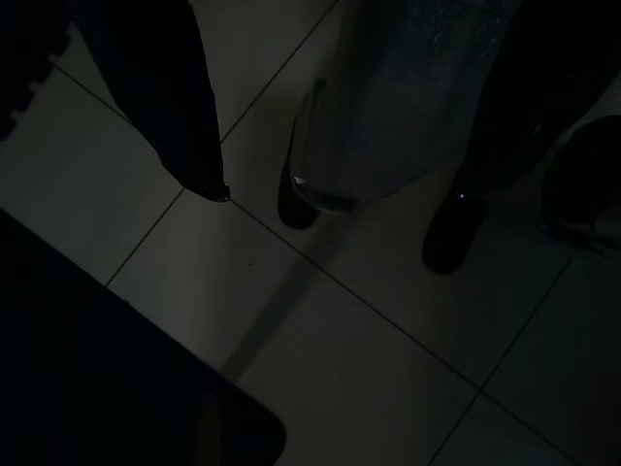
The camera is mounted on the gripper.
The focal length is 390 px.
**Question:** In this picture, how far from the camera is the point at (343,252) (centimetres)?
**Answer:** 61.7

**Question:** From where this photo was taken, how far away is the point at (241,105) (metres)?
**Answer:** 0.625

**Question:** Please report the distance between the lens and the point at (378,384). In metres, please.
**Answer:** 0.609

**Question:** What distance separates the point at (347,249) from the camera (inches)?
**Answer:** 24.3

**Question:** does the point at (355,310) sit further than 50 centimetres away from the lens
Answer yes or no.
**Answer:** Yes

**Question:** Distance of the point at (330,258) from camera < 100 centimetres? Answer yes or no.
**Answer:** Yes

